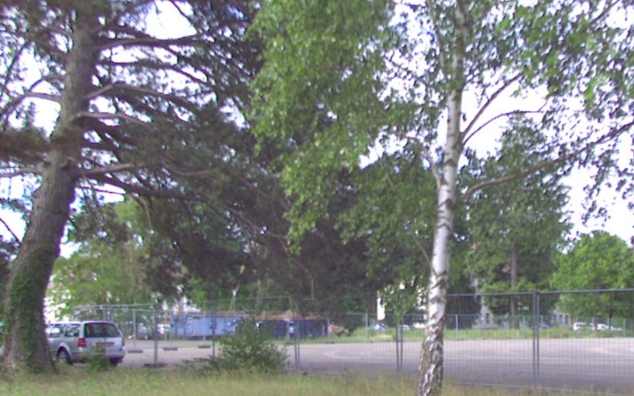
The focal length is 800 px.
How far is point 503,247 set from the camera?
11570mm

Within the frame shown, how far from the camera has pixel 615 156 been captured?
10.6 meters

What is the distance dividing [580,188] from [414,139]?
233 centimetres

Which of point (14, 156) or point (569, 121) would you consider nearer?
point (569, 121)

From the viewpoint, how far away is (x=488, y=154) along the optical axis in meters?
11.7

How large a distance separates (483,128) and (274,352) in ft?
31.8

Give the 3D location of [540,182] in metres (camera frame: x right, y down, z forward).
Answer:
(2.95, -0.20, 10.52)

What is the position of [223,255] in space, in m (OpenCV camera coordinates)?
(-2.63, 1.60, 23.18)

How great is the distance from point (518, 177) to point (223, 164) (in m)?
4.83

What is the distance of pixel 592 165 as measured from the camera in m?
10.5

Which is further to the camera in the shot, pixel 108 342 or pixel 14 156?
pixel 108 342

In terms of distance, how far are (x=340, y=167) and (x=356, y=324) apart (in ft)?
24.4

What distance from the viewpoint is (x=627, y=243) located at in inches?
366

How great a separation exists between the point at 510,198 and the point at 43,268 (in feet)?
35.3

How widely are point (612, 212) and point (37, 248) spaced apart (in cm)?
1203

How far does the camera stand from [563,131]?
33.8ft

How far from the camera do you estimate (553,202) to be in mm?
10268

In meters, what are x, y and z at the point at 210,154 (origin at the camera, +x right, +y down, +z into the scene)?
(-1.63, -0.65, 13.03)

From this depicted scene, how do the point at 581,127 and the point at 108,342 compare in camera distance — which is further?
the point at 108,342

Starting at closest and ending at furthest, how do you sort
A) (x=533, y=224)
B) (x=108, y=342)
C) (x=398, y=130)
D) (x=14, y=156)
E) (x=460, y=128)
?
(x=460, y=128) → (x=533, y=224) → (x=398, y=130) → (x=14, y=156) → (x=108, y=342)

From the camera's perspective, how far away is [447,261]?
956 cm

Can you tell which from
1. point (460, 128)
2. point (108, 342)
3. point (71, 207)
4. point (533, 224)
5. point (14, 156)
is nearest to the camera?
point (460, 128)

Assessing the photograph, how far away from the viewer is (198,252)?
2292cm
